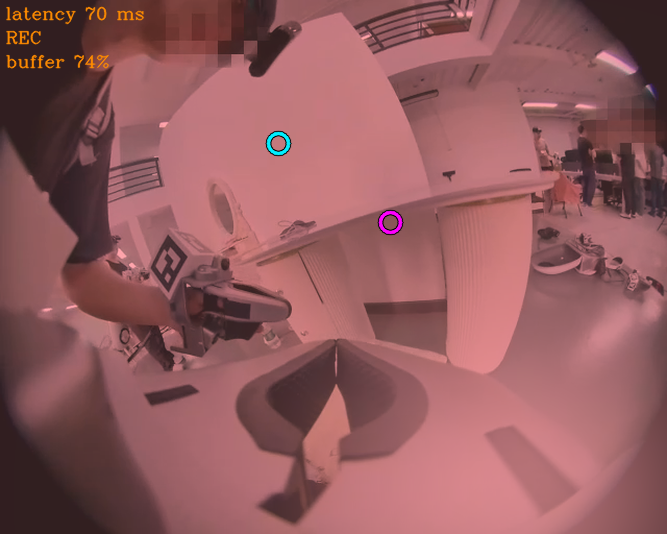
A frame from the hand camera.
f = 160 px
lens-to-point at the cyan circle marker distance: 88.0 centimetres
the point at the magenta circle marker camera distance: 81.0 centimetres
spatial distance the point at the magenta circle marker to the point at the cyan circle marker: 90.2 centimetres
